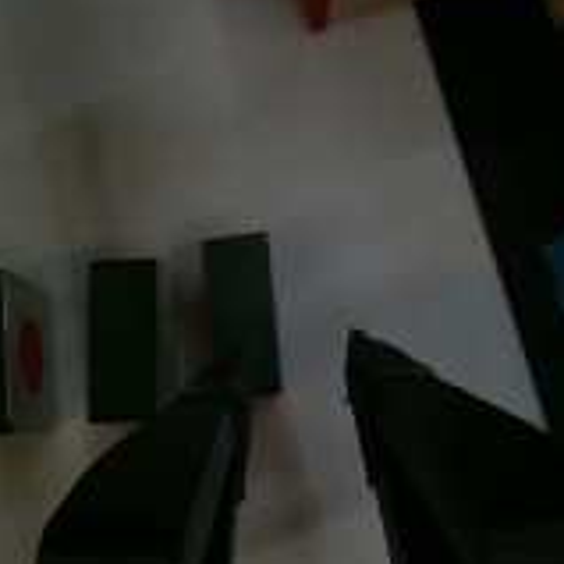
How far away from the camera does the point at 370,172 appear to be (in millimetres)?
205

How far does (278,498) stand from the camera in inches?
7.36

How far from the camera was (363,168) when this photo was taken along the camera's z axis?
20.6cm

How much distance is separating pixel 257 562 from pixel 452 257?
0.347 ft

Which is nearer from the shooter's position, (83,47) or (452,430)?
(452,430)

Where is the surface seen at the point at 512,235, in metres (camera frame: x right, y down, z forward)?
(0.079, -0.012, 0.190)

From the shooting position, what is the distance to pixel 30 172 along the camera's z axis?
0.673 feet

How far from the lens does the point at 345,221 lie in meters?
0.20

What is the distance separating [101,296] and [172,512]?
0.314 feet

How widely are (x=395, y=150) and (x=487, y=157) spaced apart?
32 millimetres

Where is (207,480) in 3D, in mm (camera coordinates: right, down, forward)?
(-12, 24, 90)

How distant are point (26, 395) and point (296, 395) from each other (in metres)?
0.09

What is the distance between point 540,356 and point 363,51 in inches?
4.07

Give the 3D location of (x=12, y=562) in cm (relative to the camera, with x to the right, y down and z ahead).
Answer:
(-9.2, 7.2, 18.5)

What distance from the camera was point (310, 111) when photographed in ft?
0.68

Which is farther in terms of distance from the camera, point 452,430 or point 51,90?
point 51,90

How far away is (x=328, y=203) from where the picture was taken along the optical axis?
0.20m

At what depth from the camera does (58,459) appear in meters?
0.19

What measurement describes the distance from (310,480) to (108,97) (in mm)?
129

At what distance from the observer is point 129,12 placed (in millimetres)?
214

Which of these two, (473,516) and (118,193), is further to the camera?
(118,193)
